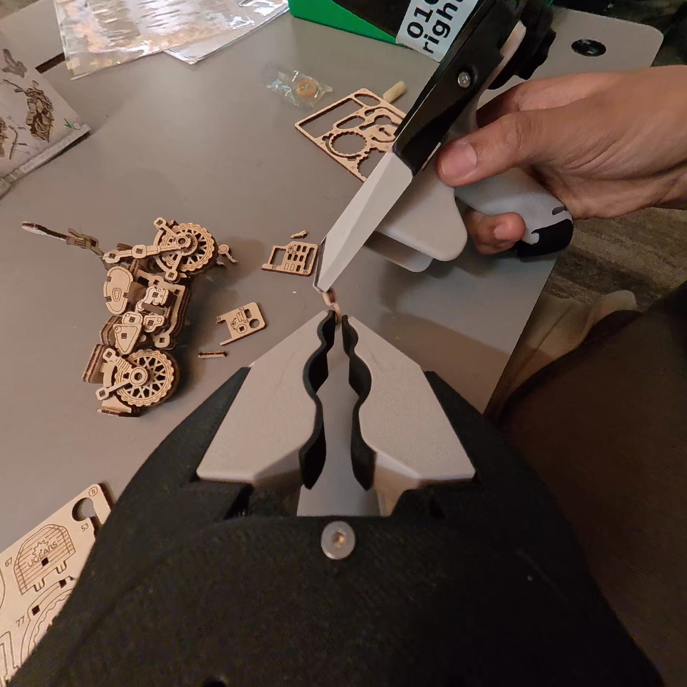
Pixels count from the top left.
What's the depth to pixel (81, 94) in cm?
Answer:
About 31.6 cm.
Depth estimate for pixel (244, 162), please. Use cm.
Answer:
About 26.4 cm.
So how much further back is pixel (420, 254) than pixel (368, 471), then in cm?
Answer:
About 9.8 cm.
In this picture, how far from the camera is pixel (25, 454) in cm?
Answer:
About 17.1 cm.
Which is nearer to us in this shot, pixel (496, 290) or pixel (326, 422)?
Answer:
Pixel (326, 422).
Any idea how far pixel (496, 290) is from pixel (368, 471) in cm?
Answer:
About 17.8 cm.
